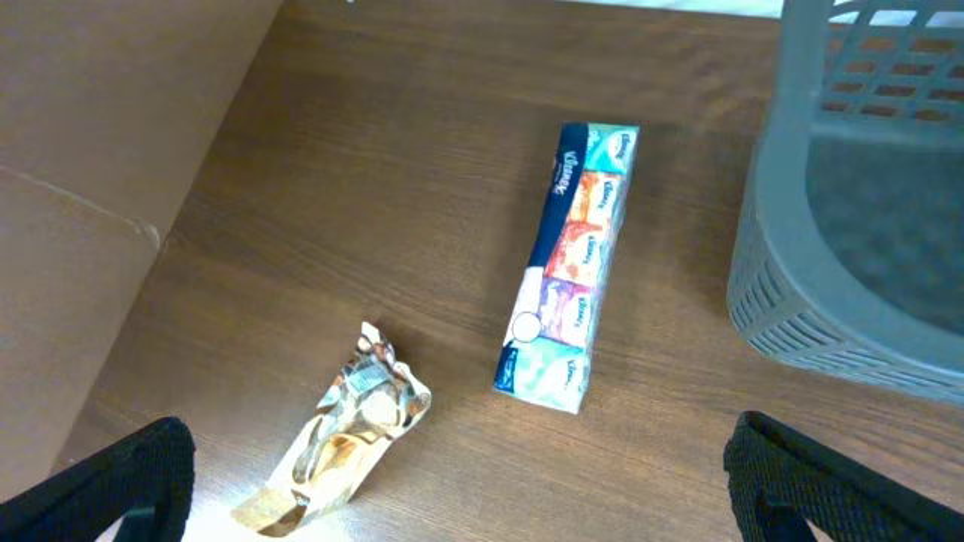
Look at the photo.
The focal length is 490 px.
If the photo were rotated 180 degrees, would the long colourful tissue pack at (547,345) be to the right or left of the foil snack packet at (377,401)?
left
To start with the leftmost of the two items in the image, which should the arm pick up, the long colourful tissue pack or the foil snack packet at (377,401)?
the foil snack packet
